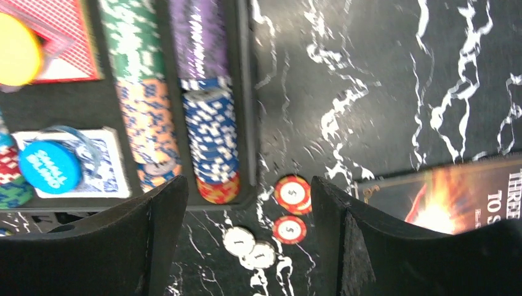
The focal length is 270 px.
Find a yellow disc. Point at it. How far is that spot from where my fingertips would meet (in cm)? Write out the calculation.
Where the fingertips would meet: pixel (247, 182), depth ≈ 14.9 cm
Yellow disc: pixel (20, 47), depth ≈ 18.9 cm
Ahead = object depth - fingertip depth = 18.9 - 14.9 = 4.0 cm
Right of the fingertips ≈ -16.4 cm
Down from the fingertips ≈ -9.1 cm
Straight-line distance = √(ahead² + right² + down²) = √(4.0² + (-16.4)² + (-9.1)²) = 19.2 cm
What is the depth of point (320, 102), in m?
0.27
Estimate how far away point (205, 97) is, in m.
0.20
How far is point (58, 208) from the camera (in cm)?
26.3
